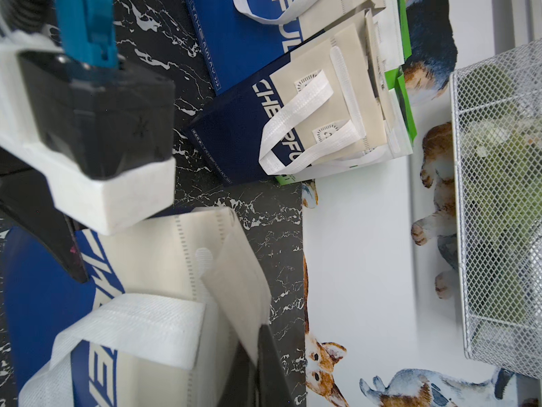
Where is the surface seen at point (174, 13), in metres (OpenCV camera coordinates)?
(-0.157, -0.288, 0.365)

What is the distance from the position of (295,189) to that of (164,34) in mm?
396

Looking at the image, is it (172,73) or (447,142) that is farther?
(447,142)

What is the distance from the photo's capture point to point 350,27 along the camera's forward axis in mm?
205

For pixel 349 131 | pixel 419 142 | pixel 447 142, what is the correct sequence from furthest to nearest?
pixel 419 142, pixel 447 142, pixel 349 131

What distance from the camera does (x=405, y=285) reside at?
48.2cm

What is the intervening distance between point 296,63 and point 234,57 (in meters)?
0.169

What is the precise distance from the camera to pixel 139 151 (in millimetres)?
66

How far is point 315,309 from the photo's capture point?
608mm

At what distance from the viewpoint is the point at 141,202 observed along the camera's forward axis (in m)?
0.067

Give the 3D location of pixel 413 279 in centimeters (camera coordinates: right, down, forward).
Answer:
(28.6, 14.3, 47.4)

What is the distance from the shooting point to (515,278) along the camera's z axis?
0.990 feet

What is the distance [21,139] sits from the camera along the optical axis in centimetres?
6.4

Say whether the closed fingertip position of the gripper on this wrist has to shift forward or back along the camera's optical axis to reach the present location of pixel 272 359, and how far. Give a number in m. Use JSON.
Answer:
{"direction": "back", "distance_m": 0.021}

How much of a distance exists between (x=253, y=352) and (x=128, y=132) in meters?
0.076

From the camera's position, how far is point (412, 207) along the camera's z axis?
48.0 centimetres

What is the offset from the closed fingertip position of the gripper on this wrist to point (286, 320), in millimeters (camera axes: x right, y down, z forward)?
(40, 207, 446)

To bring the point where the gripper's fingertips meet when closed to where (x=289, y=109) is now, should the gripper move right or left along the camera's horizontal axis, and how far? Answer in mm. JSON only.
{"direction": "right", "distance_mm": 23}

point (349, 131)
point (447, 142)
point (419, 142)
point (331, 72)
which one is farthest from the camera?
point (419, 142)

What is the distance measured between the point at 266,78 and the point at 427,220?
1.334 feet

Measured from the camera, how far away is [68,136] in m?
0.058

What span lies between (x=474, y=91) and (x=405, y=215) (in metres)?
0.229

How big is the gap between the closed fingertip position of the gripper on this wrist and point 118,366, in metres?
0.081

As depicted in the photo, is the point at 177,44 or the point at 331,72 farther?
the point at 177,44

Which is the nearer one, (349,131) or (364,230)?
(349,131)

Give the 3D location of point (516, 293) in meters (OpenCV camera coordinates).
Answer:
(0.308, 0.105, 0.302)

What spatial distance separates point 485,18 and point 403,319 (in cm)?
53.9
